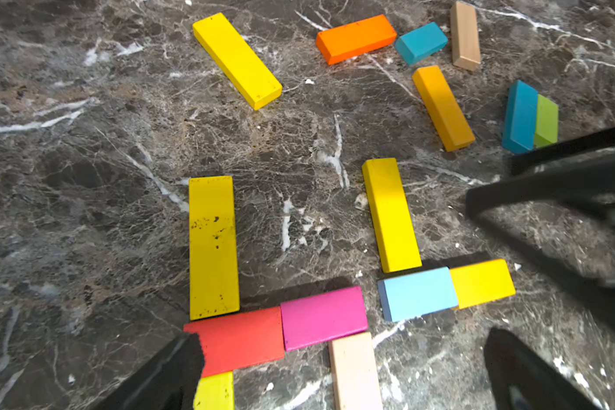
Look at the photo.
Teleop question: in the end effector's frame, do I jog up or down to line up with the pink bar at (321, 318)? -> Down.
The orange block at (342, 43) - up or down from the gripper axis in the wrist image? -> Up.
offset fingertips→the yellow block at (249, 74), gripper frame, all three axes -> Left 79 millimetres, up 46 millimetres and forward 206 millimetres.
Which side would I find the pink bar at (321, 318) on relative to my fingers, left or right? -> Left.
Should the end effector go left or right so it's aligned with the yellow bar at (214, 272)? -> Left.
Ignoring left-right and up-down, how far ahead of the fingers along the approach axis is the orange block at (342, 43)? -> 265 millimetres.
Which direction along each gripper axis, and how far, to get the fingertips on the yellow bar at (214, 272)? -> Left 83 millimetres, down 54 millimetres and forward 86 millimetres.
